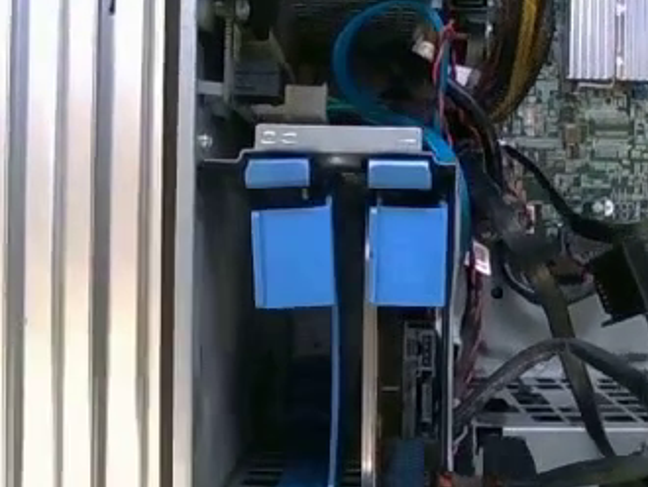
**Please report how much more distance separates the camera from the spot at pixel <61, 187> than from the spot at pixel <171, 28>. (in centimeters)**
17.5

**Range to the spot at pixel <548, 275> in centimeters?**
23.0

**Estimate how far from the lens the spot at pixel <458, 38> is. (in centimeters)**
31.3

